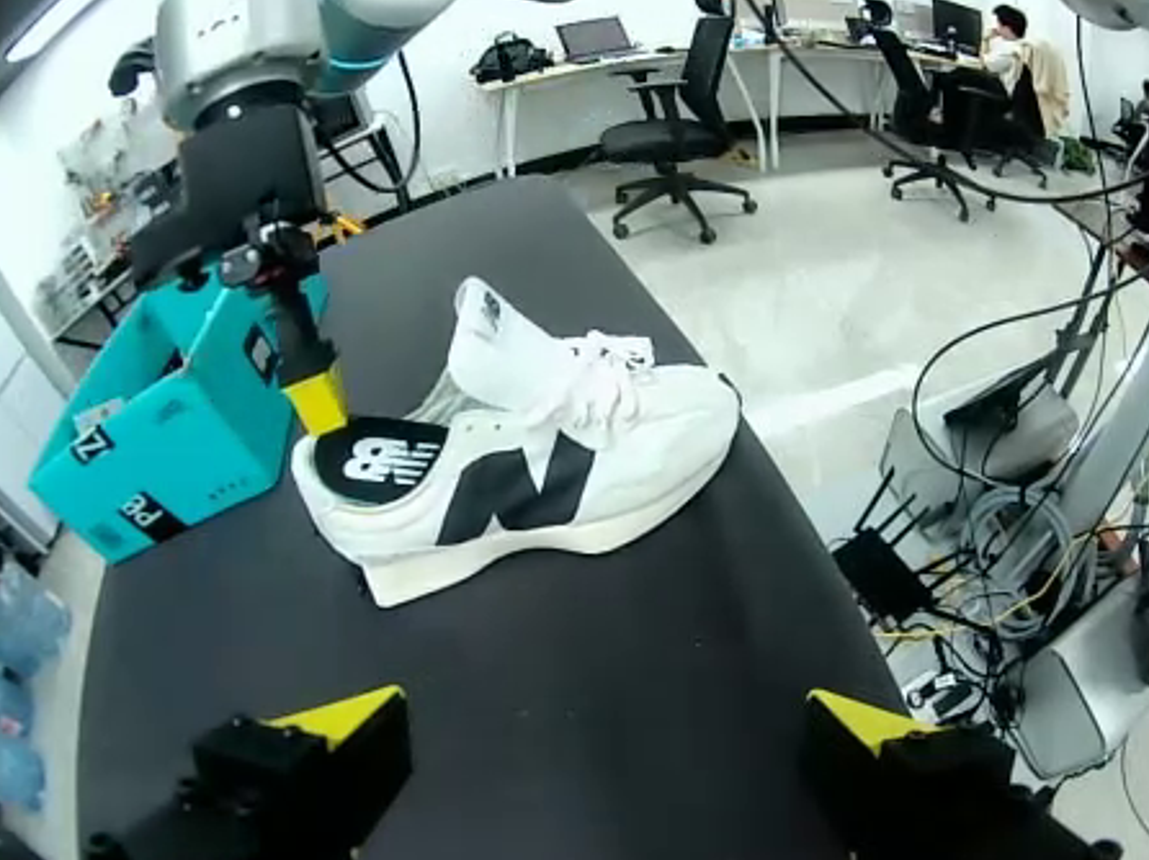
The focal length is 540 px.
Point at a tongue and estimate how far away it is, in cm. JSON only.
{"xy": [508, 361], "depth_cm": 28.5}
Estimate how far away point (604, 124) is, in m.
2.746
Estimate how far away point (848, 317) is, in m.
1.625
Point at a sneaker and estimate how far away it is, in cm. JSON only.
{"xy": [547, 444], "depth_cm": 31.5}
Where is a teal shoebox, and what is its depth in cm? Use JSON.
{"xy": [176, 426], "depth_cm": 36.0}
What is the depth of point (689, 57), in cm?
170.1
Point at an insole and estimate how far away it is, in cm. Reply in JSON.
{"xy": [374, 459], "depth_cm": 30.2}
